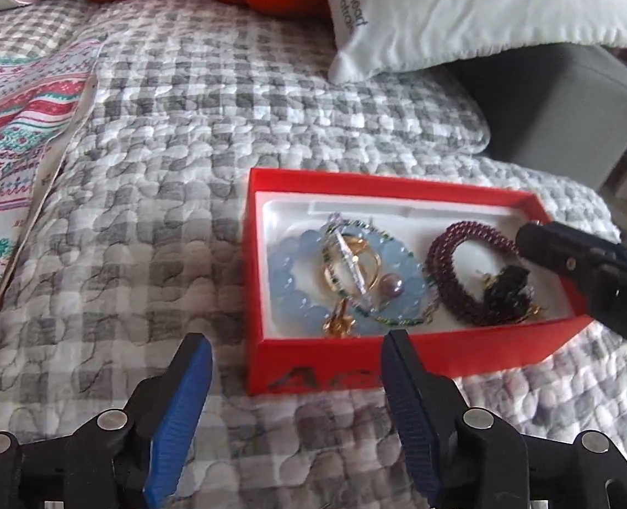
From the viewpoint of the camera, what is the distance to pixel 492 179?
33.9cm

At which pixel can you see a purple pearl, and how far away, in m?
(394,284), 0.185 m

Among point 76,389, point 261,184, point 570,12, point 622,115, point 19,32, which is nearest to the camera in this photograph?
point 76,389

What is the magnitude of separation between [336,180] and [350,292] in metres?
0.061

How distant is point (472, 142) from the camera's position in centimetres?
41.5

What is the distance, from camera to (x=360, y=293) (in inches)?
7.05

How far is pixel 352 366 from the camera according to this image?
6.56 inches

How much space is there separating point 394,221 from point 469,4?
28.3 cm

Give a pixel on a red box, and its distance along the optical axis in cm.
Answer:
(410,185), 21.5 cm

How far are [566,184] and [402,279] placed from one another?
1.003 ft

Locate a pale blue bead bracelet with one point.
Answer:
(294,295)

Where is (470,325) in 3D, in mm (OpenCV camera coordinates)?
(77, 36, 187)

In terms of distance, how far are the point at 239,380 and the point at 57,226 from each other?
150mm

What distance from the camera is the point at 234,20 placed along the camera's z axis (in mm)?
498

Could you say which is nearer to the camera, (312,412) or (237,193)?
(312,412)

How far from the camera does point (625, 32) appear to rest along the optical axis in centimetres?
30.0

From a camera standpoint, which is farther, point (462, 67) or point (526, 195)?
point (462, 67)

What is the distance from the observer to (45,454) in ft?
0.220

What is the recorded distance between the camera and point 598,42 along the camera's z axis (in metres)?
0.325

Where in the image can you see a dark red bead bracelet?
[443, 262]

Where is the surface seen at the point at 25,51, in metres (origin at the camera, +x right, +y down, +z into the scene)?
(-0.404, -0.279, 0.410)
